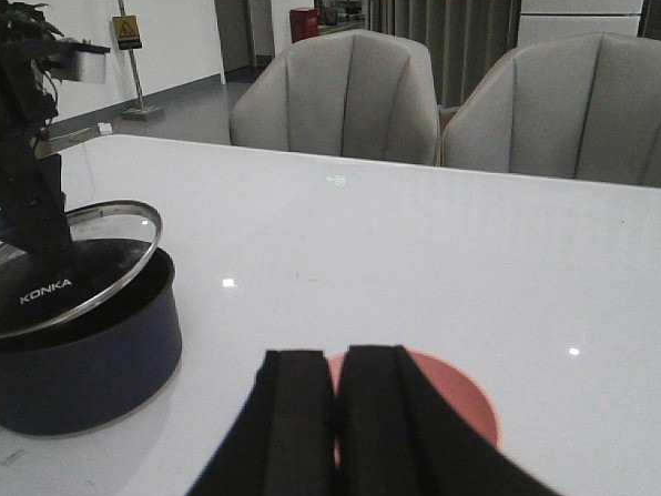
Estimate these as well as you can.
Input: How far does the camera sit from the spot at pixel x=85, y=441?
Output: Somewhere near 16.1 inches.
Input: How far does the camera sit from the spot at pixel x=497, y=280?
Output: Somewhere near 23.2 inches.
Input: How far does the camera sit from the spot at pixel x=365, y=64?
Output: Somewhere near 47.8 inches.
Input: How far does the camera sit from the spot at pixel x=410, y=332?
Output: Somewhere near 20.2 inches.
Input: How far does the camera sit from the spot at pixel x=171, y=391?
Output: Somewhere near 17.8 inches.
